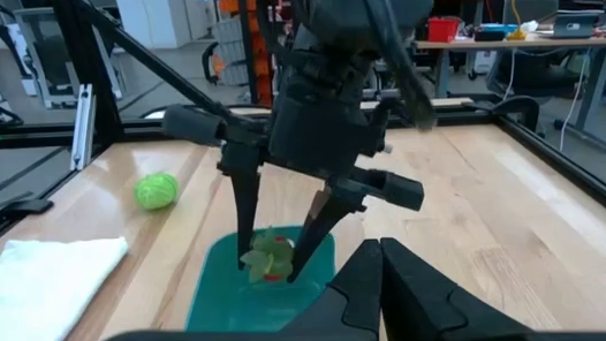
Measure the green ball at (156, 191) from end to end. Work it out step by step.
Actual size ~ 5.1 cm
Edges: (134, 191), (177, 191)
Size in the image = 177 - 134 = 43 px
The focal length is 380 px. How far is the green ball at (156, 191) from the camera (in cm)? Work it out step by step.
Distance = focal length * actual size / size in the image = 380 * 5.1 / 43 = 45.1 cm
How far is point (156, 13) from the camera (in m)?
4.840
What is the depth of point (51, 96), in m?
2.646
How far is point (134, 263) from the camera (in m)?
0.387
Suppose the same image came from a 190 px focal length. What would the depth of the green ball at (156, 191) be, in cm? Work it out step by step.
Distance = focal length * actual size / size in the image = 190 * 5.1 / 43 = 22.5 cm
